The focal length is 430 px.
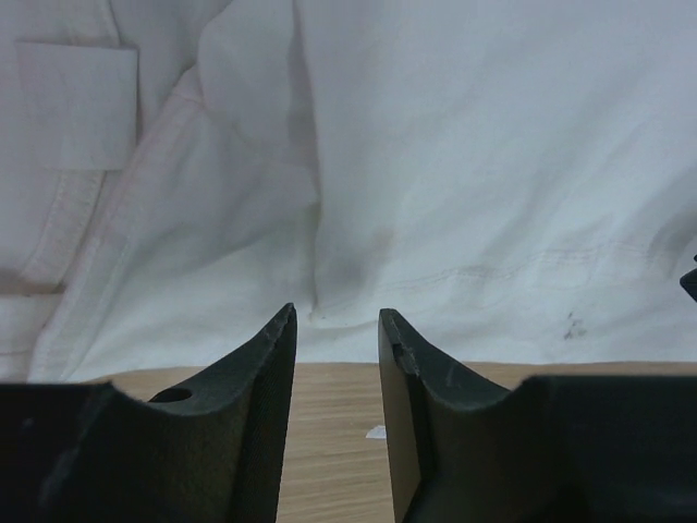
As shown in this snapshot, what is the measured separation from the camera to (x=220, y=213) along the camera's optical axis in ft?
0.416

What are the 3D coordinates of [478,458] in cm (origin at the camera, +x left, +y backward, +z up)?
(-1.5, -5.1, -2.3)

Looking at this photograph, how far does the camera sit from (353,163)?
0.133 metres

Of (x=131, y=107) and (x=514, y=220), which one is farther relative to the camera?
(x=514, y=220)

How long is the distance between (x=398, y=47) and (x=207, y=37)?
0.166 ft

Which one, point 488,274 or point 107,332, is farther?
point 488,274

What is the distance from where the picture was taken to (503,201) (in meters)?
0.168

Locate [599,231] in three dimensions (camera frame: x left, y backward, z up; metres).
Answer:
(-0.115, -0.196, 0.015)

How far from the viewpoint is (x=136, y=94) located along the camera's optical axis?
4.59 inches

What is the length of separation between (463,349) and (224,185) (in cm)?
14.8

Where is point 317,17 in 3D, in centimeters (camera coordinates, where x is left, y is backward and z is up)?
(0.8, -11.1, 6.4)

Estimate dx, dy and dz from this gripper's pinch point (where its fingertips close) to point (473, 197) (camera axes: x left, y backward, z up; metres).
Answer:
(-0.050, -0.014, 0.043)

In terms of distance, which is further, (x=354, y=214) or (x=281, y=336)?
(x=354, y=214)

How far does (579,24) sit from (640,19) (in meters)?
0.021

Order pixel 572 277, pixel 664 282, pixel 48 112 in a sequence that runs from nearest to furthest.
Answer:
pixel 48 112 → pixel 572 277 → pixel 664 282

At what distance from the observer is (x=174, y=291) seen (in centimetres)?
14.6

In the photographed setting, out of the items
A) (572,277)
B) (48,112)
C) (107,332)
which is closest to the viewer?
(48,112)

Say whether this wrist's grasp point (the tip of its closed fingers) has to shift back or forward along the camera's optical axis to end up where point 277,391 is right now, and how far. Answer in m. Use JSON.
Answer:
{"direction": "back", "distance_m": 0.050}

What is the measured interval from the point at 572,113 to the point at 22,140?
17.4 cm

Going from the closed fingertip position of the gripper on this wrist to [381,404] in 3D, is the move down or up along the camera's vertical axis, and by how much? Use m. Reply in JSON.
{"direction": "down", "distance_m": 0.059}

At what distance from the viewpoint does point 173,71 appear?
11.6cm

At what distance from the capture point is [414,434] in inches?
2.93

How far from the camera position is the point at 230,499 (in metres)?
0.066

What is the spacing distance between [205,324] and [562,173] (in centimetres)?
15.2

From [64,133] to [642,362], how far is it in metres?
0.346

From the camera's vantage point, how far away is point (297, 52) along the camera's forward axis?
0.118 meters

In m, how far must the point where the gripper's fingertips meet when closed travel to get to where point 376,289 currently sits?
0.025
